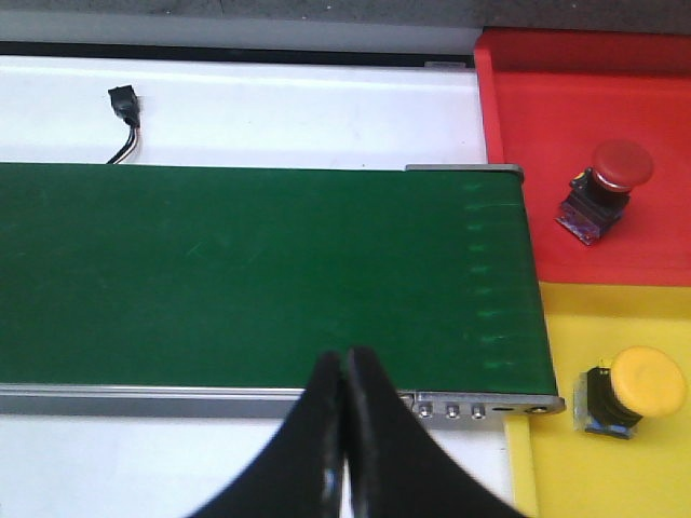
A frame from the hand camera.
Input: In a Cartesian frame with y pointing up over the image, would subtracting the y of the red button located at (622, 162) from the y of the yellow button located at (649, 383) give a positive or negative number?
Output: negative
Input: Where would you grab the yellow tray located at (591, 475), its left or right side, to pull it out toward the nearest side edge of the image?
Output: right
